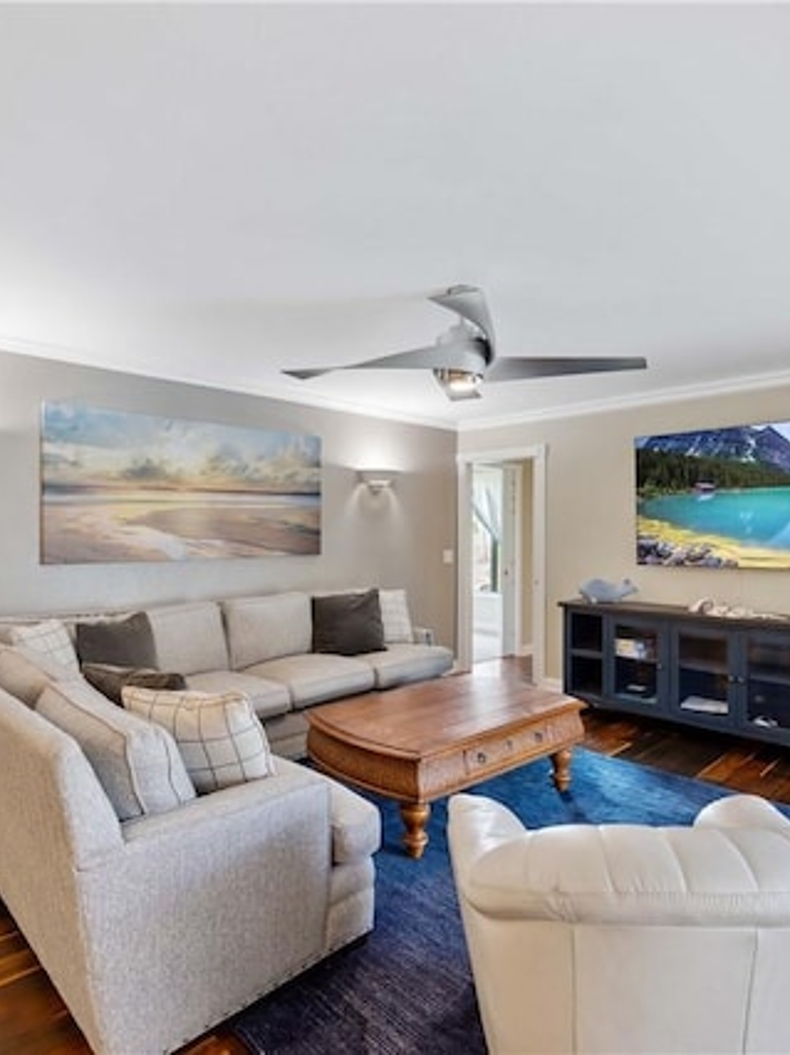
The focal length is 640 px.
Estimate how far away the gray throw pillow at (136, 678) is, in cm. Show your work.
Opposite edges: (82, 675), (186, 686)
Real span ≈ 38.0 cm
Span in pixels = √((186 − 82)² + (686 − 675)²) = 105 px
Distance = focal length × real span / span in pixels = 640 × 38.0 / 105 = 231.6 cm
